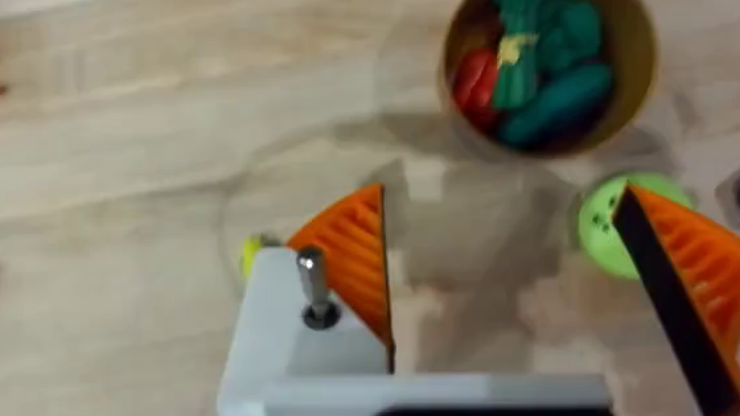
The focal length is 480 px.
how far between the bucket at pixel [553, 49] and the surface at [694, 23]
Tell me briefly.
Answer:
approx 17.3 cm
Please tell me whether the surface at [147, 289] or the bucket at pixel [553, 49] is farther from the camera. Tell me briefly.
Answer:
I think the surface at [147, 289].
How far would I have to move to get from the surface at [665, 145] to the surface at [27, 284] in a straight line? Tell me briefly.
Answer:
It's about 59.1 cm.
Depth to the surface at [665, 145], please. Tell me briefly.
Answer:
Roughly 41.6 cm from the viewpoint.
